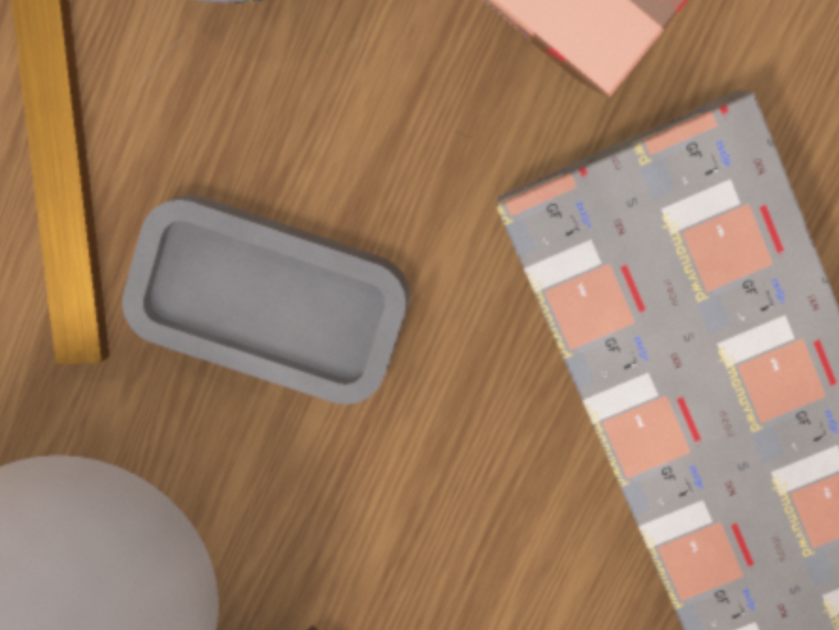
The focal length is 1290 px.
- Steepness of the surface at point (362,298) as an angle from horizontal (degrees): 0
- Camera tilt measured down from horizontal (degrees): 78
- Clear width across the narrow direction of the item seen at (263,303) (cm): 4.1
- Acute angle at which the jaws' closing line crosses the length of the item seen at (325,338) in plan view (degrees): 19
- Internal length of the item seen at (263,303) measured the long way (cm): 8.7
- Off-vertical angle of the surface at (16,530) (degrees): 2
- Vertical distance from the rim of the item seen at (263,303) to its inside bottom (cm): 1.0
